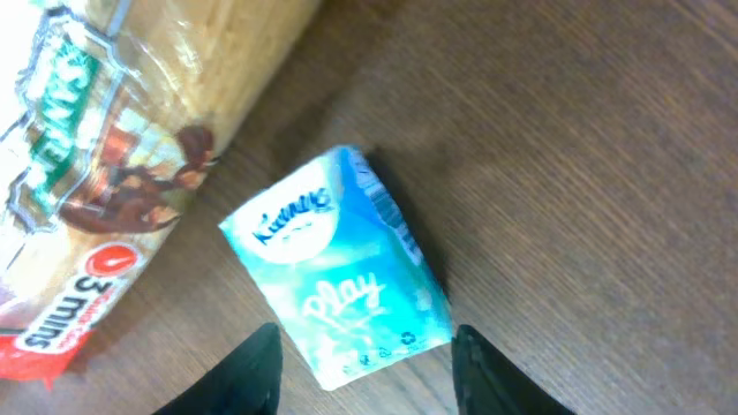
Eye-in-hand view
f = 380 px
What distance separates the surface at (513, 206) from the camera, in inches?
5.5
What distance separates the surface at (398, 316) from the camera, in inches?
4.6
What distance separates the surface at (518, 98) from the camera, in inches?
5.3
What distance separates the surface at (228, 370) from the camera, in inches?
2.7
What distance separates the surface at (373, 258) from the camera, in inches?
4.5
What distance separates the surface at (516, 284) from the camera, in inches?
5.6
